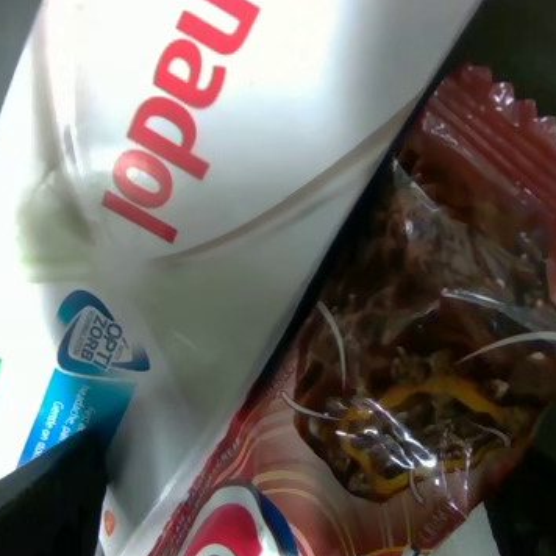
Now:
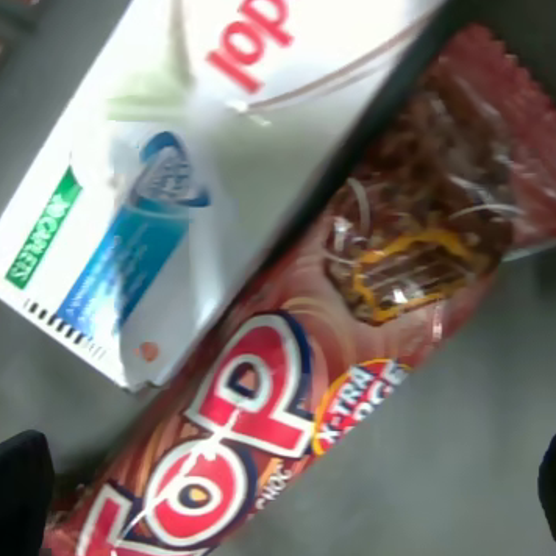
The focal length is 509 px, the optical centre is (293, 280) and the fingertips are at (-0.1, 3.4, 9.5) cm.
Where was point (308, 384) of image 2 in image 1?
out of view
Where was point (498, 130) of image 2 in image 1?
[525, 215]
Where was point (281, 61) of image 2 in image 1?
[197, 195]
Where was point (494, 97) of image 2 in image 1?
[513, 167]
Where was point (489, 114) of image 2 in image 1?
[509, 193]
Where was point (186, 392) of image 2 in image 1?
out of view
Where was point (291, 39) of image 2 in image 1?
[205, 167]
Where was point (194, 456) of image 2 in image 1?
out of view
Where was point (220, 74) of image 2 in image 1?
[125, 220]
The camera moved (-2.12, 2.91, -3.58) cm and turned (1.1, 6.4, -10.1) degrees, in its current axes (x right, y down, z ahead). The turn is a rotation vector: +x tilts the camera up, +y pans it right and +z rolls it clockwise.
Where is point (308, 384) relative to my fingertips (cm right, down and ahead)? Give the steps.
In image 1: out of view, so can't triangulate
Depth by eye: about 11.5 cm
Right of the camera = (x - centre x) * depth / focal length = (308 - 293) * 11.5 / 509 = 0.3 cm
Down from the camera = (y - centre y) * depth / focal length = (384 - 280) * 11.5 / 509 = 2.3 cm
From the fingertips = (right, down, depth) - fingertips = (0.3, 2.3, 11.5) - (-0.1, 3.4, 9.5) = (0.4, -1.1, 2.0) cm
Would closing now pinch that exact spot? no
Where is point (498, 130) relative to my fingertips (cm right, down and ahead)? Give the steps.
In image 1: (525, 215)
Lens distortion: small
Without the rotation = (525, 215) rotated by (-1.1, -6.4, 10.1) degrees = (466, 262)
Shift in y = 262 - 130 = 132 px
Pixels from centre = 262 - 280 = -18 px
Depth = (focal length * move down - pixels from centre * move ahead) / shift = (509 * 2.91 - (-18) * (-3.58)) / 132 = (1481.19 - 64.44) / 132 = 1416.75 / 132 = 10.7 cm
Right of the camera = (x - centre x) * depth / focal length = (498 - 293) * 10.7 / 509 = 4.3 cm
Down from the camera = (y - centre y) * depth / focal length = (130 - 280) * 10.7 / 509 = -3.2 cm
From the fingertips = (right, down, depth) - fingertips = (4.3, -3.2, 10.7) - (-0.1, 3.4, 9.5) = (4.4, -6.6, 1.2) cm
Would closing now pinch that exact spot? no
